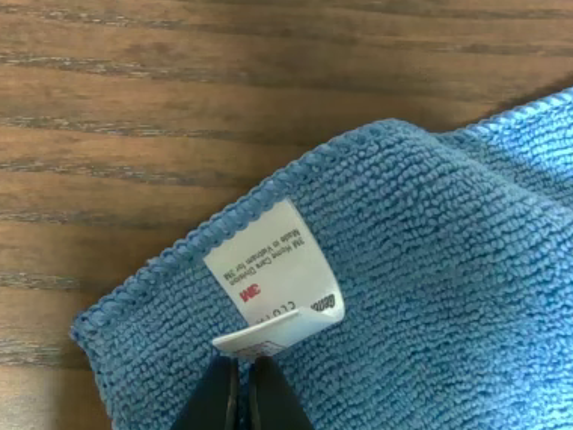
the spot at x=168, y=210 observed depth	3.9 inches
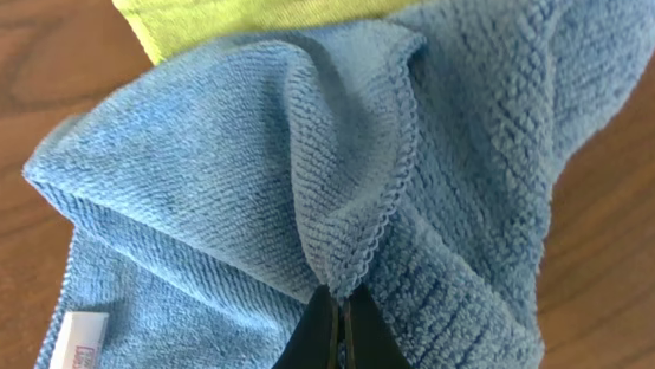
the spot at x=581, y=154 observed depth	5.6 inches
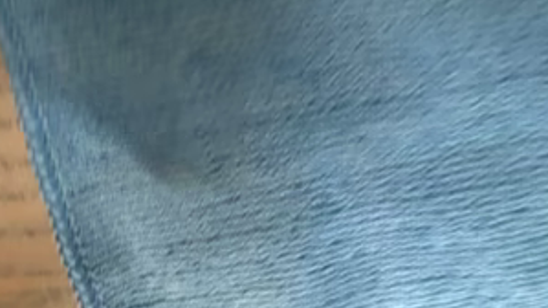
the spot at x=411, y=274 observed depth	5.1 inches
